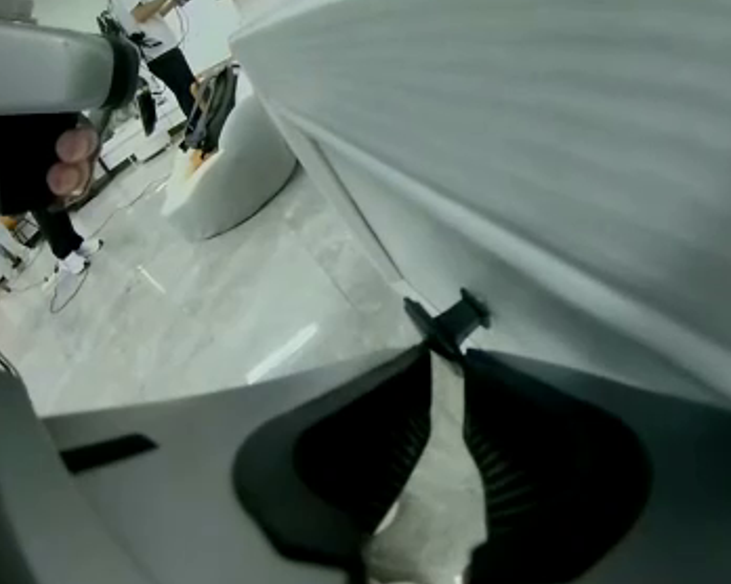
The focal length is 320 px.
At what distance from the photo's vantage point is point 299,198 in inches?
52.84

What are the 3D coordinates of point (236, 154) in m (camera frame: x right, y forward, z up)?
(-0.550, 1.226, 0.523)

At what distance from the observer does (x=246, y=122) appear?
122.1cm

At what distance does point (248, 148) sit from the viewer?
49.19 inches

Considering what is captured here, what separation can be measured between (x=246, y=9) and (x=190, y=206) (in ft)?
3.331

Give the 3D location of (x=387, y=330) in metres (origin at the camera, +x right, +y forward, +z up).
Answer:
(0.050, 0.780, -0.093)

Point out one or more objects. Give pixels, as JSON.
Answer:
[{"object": "small black handle", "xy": [461, 318]}]

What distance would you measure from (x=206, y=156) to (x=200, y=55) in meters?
2.704

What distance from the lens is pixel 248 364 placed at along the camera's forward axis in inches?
36.06

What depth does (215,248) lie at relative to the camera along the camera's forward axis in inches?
54.34

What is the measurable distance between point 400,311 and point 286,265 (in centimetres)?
47.7

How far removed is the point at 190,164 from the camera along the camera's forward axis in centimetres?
142.8

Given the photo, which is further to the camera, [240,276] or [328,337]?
[240,276]

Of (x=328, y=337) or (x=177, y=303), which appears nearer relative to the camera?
(x=328, y=337)

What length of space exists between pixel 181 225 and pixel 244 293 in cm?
57.0

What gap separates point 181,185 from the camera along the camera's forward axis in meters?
1.348

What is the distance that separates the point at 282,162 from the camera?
4.645ft
